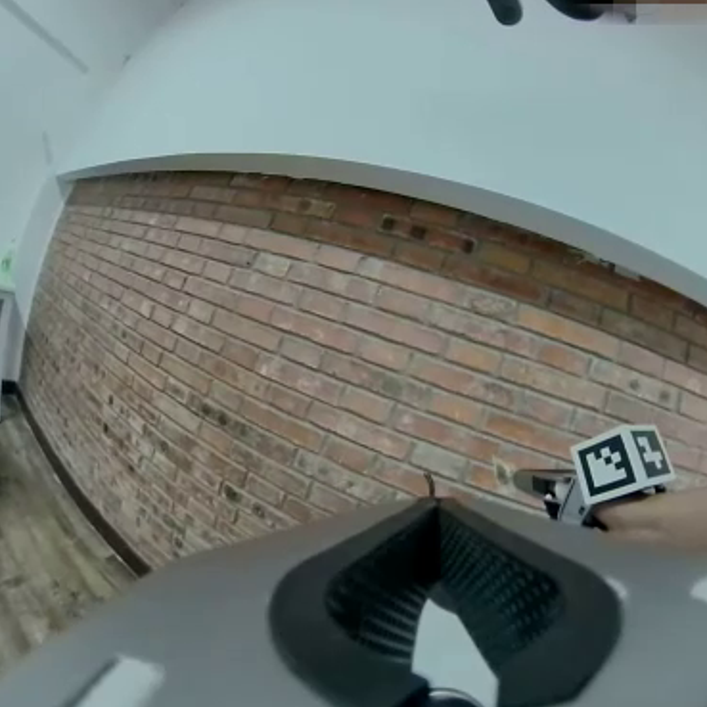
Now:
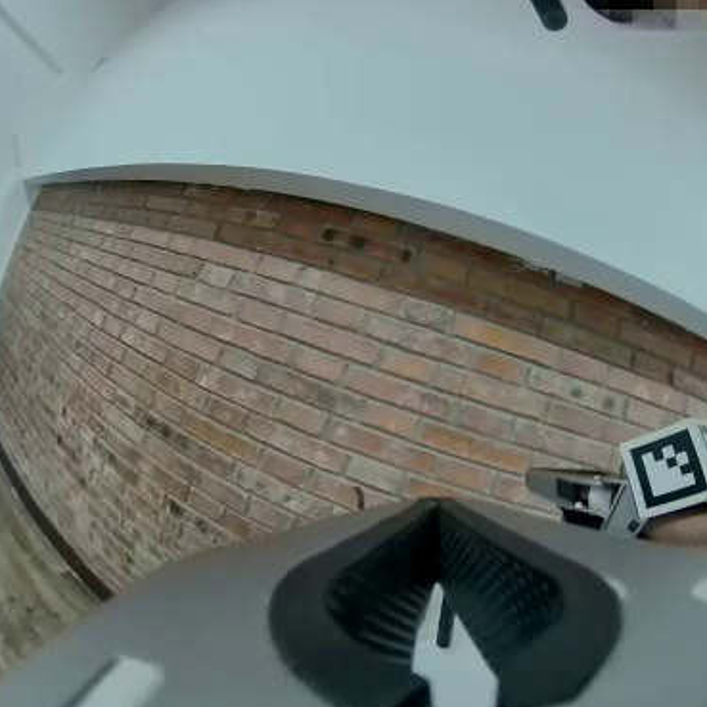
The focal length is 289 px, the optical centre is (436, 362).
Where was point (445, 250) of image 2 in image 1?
[507, 240]
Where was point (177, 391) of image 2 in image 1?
[234, 380]
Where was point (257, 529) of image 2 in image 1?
[318, 514]
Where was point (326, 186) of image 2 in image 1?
[390, 176]
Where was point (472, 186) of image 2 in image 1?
[539, 179]
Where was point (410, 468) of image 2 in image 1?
[474, 456]
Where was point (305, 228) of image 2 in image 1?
[363, 218]
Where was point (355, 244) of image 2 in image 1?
[415, 234]
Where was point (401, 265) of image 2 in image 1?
[463, 256]
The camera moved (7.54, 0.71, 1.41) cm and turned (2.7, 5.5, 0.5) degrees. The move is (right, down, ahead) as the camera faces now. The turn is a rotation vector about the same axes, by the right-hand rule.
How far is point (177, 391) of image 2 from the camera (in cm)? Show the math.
Same point in image 1: (234, 380)
Lens distortion: too large to triangulate
Estimated depth ≈ 56.4 cm
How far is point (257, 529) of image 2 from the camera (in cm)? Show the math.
Same point in image 1: (318, 514)
Lens distortion: too large to triangulate
Estimated depth ≈ 53.1 cm
